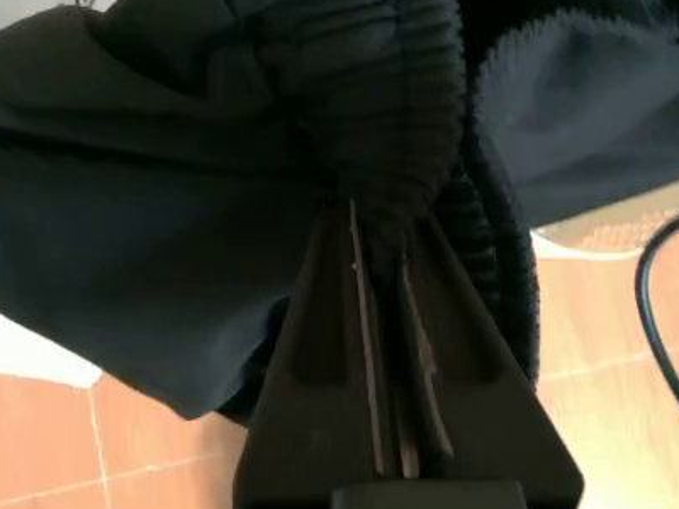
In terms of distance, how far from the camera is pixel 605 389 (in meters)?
1.27

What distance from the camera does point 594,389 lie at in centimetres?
127.4

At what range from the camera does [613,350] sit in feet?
4.22

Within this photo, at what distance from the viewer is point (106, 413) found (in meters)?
1.24

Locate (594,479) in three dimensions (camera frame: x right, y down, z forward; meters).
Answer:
(0.562, 0.496, 1.236)

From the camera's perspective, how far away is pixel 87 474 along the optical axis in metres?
1.21

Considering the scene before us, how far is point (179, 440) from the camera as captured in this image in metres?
1.24

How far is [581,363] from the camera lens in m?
1.28

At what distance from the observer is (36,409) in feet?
4.01

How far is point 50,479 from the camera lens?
119.9 centimetres
